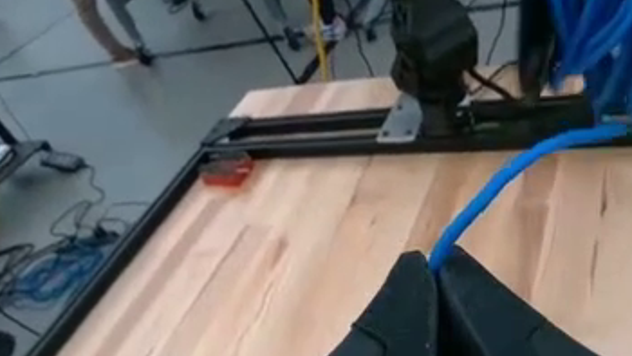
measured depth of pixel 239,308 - 0.60 metres
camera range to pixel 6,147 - 2.73 metres
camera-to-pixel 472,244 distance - 0.54 metres
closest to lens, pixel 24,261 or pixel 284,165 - pixel 284,165
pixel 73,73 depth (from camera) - 3.76 metres
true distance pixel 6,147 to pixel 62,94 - 0.85 metres
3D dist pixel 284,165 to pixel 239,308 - 0.23 metres
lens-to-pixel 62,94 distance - 3.51 metres
